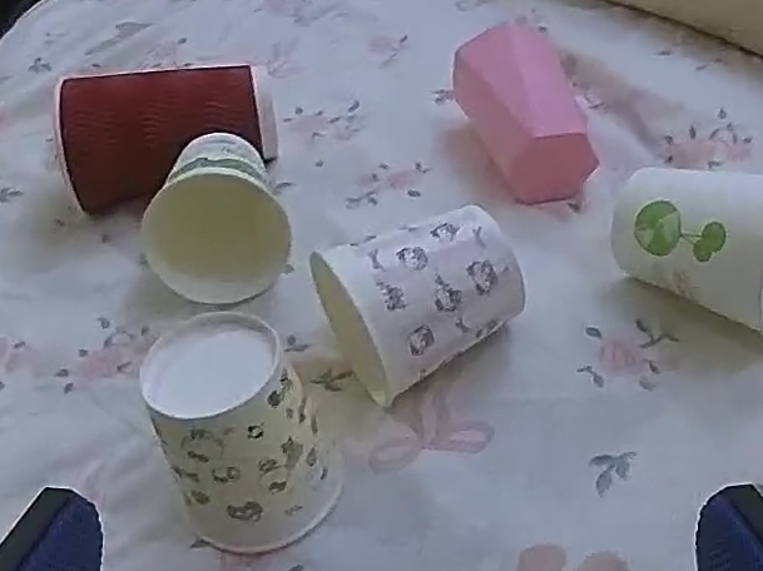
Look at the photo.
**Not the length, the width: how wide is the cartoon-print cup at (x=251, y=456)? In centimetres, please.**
5.5 centimeters

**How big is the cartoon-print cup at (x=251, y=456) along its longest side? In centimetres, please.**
9.1 centimeters

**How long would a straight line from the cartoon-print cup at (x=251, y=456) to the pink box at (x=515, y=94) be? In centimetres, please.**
24.0 centimeters

